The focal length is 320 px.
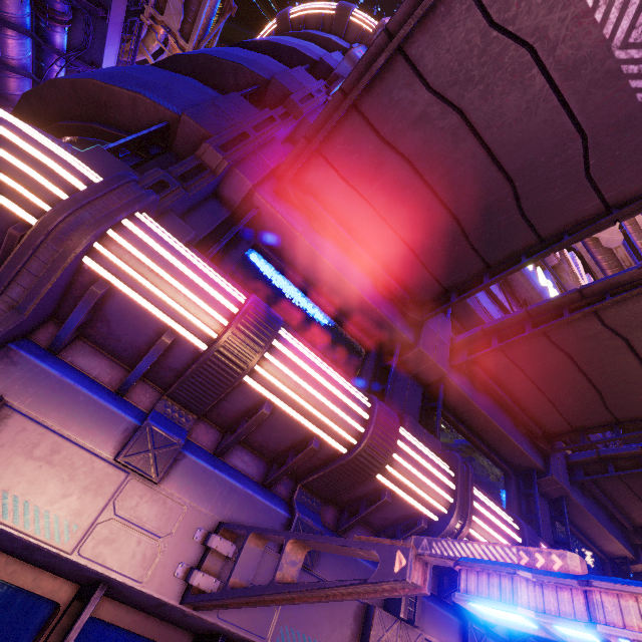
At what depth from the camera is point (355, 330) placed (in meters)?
6.22

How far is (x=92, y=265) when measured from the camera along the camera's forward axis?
263 cm

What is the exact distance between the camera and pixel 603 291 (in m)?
5.31

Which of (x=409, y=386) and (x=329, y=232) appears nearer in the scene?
(x=329, y=232)

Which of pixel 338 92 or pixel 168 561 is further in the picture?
pixel 338 92

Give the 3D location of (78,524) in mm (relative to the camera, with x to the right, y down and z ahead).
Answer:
(-1860, 1560, 2465)

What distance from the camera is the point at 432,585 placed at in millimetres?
4523

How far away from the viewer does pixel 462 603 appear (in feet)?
4.01

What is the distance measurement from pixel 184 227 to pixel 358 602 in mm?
4795

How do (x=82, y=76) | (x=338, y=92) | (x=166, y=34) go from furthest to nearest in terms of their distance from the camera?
1. (x=166, y=34)
2. (x=82, y=76)
3. (x=338, y=92)

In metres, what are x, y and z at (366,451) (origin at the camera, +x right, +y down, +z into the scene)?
(0.49, 1.39, 3.41)

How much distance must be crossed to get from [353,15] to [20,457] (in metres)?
15.3

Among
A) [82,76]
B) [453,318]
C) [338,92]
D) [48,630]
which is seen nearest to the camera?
[48,630]

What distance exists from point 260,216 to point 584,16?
4.53 meters

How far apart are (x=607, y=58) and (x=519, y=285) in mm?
7289

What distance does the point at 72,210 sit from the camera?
2455 mm

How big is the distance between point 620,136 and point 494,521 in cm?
513

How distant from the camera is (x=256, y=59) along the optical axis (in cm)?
713

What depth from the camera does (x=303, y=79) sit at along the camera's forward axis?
7250 mm

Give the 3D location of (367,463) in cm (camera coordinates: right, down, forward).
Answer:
(50, 154, 345)

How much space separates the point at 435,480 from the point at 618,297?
419 centimetres

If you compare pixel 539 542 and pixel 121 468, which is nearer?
pixel 121 468

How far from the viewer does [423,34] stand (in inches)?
155
